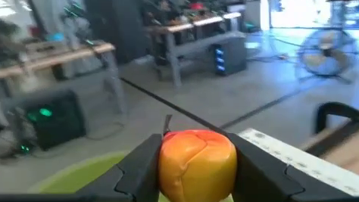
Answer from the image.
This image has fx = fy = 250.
- Is the spot at (285, 65) nearer to the camera than the small orange fruit near (197, 168), or the other way round?
- The small orange fruit near (197, 168) is closer.
- Identify whichever of the spot at (240, 48) and the spot at (119, 134) lies farther from the camera.
- That would be the spot at (240, 48).
- From the camera's point of view, which is nearer: the spot at (22, 153) or the spot at (305, 73)?
- It's the spot at (22, 153).
- How far is the spot at (335, 74) from me, looking through this camera?
- Roughly 2.95 m from the viewpoint.
- Report the point-to-point distance between the small orange fruit near (197, 168) and the spot at (305, 73).
- Roughly 3.66 m in a straight line.
- How far is the spot at (119, 134) away from the spot at (22, 153)?
- Close to 1.09 m.
- What depth does the camera see the spot at (134, 136) at?
- Its depth is about 2.60 m.
- Please give distance of the spot at (134, 136) from the spot at (285, 65).
- About 2.56 m.
